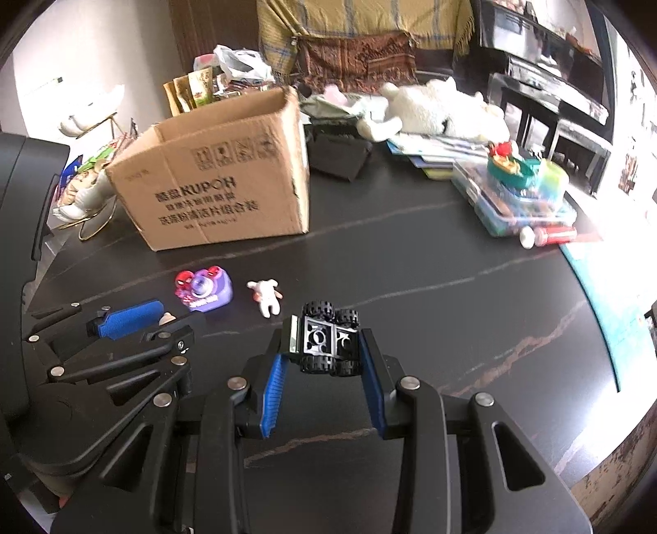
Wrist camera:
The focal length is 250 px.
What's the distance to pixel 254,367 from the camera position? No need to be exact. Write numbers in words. Eight centimetres
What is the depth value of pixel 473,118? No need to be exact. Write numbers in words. Thirty-five centimetres
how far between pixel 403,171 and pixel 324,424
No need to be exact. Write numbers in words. Thirty-eight centimetres
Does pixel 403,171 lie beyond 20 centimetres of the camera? Yes
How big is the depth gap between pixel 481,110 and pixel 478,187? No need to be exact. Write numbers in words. Six centimetres
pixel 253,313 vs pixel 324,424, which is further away Pixel 253,313
